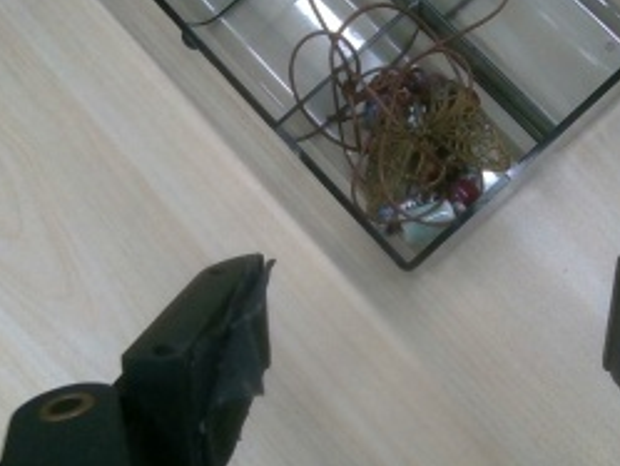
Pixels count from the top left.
Q1. Distance of the surface at <618, 78> from the lens? [centimeters]
A1. 16 centimetres

Q2. Could you work out the distance between the surface at <240, 16> and the surface at <509, 370>? [centimeters]
A2. 16 centimetres

Q3. Can you tell if the surface at <95, 170> is more than 10 centimetres away from the camera?
A3. yes

Q4. The surface at <240, 16>: more than 50 centimetres from the lens or not?
A4. no

Q5. Need depth of the surface at <509, 370> from the camera. [centimeters]
A5. 16 centimetres

Q6. Depth of the surface at <534, 422> from the viewer? [centimeters]
A6. 16 centimetres

Q7. Find the distance between the surface at <329, 233> and the surface at <581, 380>. [centimeters]
A7. 9 centimetres

Q8. For this image, determine the depth of the surface at <581, 380>. [centimeters]
A8. 16 centimetres

